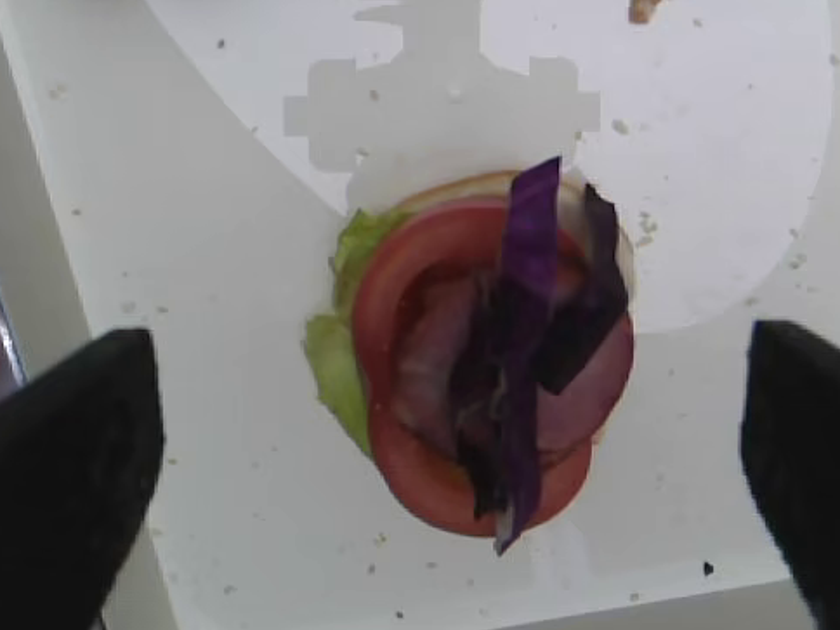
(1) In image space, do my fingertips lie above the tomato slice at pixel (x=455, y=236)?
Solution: no
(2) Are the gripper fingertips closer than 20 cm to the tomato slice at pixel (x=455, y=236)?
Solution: yes
